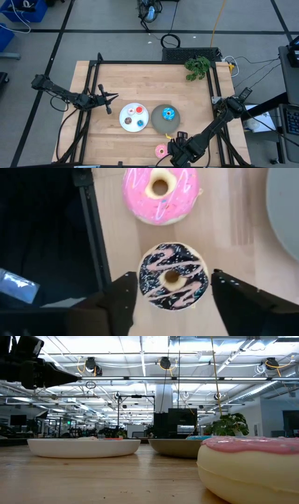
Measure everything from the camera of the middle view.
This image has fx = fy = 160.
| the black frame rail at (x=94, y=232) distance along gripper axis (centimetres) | 10.4 |
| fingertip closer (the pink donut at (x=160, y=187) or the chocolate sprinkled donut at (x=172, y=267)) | chocolate sprinkled donut |
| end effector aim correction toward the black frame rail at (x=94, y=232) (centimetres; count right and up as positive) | (-9.4, 0.2) |
